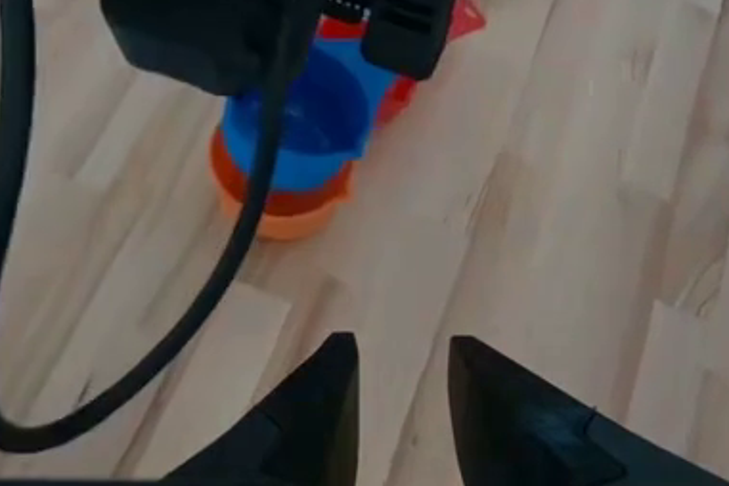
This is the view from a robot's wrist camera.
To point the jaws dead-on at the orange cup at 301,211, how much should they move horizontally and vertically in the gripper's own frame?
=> left: 4.4 cm, down: 4.0 cm
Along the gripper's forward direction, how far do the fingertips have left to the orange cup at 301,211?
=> 25.6 cm
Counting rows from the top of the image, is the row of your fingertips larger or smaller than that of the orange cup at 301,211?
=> larger
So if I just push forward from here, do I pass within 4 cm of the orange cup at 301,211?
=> no
